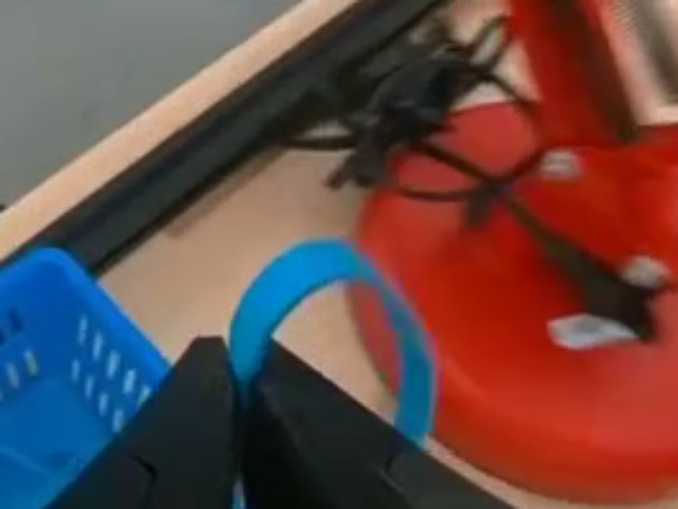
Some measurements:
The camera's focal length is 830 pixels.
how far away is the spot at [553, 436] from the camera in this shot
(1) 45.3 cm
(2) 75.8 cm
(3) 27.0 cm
3
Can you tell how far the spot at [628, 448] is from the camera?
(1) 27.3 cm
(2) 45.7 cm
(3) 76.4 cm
1
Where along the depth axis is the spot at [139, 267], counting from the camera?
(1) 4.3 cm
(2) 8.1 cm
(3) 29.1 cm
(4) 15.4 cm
3
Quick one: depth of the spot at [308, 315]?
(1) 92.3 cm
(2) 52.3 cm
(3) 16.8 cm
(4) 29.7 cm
4
